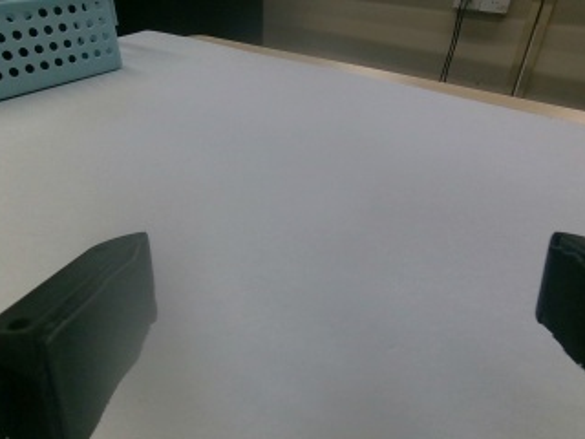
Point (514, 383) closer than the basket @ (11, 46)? yes
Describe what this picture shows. Two dark gripper fingers are spread apart over a mostly bare white tabletop, with part of a light blue perforated basket at the upper left and a beige wall or panel with cables behind the table.
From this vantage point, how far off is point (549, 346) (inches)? around 6.6 inches
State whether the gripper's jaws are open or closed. Open
